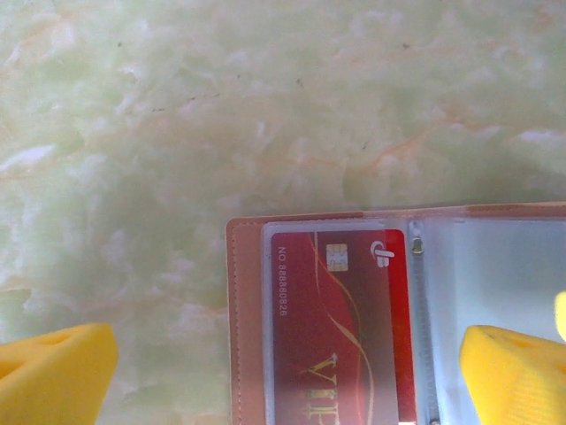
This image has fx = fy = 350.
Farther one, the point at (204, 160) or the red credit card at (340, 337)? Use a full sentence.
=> When the point at (204, 160) and the red credit card at (340, 337) are compared by camera distance, the farther is the point at (204, 160).
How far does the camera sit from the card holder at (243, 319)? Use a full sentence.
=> The card holder at (243, 319) is at a depth of 14.7 cm.
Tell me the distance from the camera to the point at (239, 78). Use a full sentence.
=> Seen from the camera, the point at (239, 78) lies at a depth of 16.4 cm.
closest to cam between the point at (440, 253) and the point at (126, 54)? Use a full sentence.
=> Of the point at (126, 54) and the point at (440, 253), the one nearer the lens is the point at (440, 253).
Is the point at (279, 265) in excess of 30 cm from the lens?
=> nope
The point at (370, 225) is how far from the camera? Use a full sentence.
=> The point at (370, 225) lies at roughly 14.1 cm from the camera.
